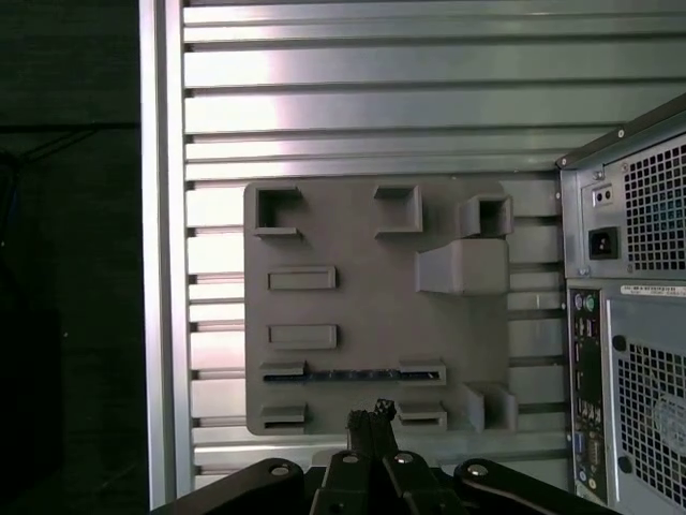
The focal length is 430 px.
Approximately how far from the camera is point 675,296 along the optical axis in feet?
0.777

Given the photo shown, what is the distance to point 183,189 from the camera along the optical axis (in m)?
0.359

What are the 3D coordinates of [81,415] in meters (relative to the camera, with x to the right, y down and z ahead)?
(-0.692, 0.407, 1.121)

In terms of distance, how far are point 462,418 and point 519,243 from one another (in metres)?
0.155

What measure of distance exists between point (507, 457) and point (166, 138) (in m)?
0.395

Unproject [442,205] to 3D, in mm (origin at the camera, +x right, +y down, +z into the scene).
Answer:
(84, -48, 355)

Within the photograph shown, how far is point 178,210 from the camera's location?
14.11 inches

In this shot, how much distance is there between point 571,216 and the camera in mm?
352

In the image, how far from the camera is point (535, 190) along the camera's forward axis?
0.363 metres

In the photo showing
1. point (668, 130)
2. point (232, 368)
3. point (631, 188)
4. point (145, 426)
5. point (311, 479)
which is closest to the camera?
point (311, 479)

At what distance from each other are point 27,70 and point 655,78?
146.0 cm

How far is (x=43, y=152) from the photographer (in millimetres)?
1108

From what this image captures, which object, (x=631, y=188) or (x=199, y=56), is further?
(x=199, y=56)

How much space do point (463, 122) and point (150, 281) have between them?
29.8 centimetres

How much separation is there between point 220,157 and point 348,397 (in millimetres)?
228

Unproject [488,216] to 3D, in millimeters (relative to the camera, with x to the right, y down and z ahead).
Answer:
(118, -38, 342)

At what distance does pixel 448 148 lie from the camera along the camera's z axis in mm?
363

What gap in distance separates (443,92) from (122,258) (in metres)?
1.038

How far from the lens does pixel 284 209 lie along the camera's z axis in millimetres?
354

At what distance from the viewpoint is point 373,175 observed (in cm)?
36.1

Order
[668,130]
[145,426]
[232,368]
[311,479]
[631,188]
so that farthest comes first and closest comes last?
1. [145,426]
2. [232,368]
3. [631,188]
4. [668,130]
5. [311,479]

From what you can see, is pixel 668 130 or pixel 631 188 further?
pixel 631 188

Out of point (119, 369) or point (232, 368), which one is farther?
point (119, 369)
